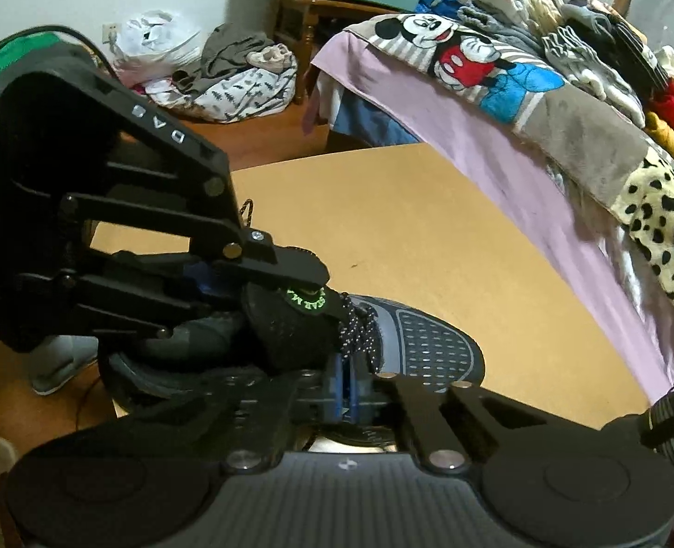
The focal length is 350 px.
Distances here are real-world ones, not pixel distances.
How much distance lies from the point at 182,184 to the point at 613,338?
1.761 ft

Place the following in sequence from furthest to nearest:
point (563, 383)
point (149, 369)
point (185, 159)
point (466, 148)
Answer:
point (466, 148) → point (563, 383) → point (149, 369) → point (185, 159)

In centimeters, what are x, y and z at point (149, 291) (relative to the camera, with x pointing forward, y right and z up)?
(12.9, -7.8, -0.7)

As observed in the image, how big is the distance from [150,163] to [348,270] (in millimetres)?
249

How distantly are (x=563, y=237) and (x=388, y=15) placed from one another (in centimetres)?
54.5

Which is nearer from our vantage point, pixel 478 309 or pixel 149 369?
pixel 149 369

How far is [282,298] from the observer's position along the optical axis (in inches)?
5.53

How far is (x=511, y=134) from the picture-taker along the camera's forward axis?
1.512ft

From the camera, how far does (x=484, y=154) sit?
50.1 cm

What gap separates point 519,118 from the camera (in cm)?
43.7

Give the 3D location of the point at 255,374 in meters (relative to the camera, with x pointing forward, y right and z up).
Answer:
(0.147, -0.037, -0.045)

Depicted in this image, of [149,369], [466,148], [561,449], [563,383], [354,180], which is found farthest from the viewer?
[466,148]

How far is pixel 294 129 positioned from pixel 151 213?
43.52 inches

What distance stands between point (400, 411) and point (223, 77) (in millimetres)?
1193

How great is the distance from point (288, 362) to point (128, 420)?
0.087 metres

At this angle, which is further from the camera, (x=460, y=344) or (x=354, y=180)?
(x=354, y=180)

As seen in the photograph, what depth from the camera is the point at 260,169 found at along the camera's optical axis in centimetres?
40.0

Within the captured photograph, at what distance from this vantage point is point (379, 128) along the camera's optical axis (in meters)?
0.644

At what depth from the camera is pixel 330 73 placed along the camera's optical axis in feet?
2.068

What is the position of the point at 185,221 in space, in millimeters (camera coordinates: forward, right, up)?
(104, -49, 17)

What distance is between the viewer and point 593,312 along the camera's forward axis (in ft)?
1.302

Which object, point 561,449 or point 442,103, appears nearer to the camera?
point 561,449

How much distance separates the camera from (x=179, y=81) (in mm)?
968
